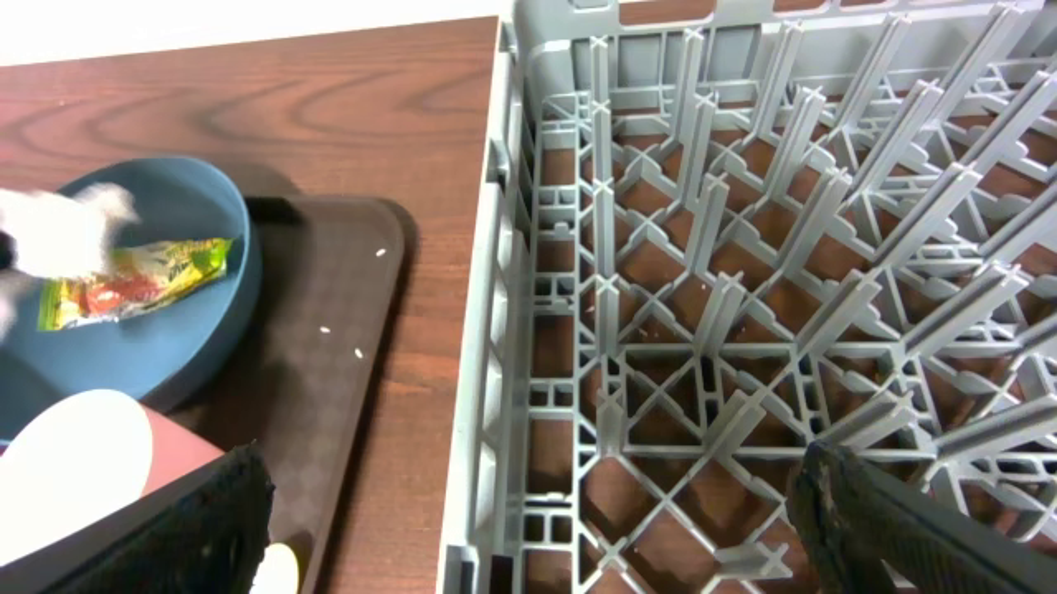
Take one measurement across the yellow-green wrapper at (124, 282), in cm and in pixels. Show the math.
True span ≈ 12.2 cm
Edge pixels: (39, 305), (225, 256)
Span in the image = √((225 - 39)² + (305 - 256)²) = 192 px
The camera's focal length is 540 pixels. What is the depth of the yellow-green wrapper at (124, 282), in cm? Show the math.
Depth = focal length × true span / span in the image = 540 × 12.2 / 192 = 34.3 cm
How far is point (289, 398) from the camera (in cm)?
32.7
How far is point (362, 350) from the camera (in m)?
0.334
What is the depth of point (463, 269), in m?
0.355
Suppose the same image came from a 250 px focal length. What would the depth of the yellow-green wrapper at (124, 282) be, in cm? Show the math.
Depth = focal length × true span / span in the image = 250 × 12.2 / 192 = 15.9 cm
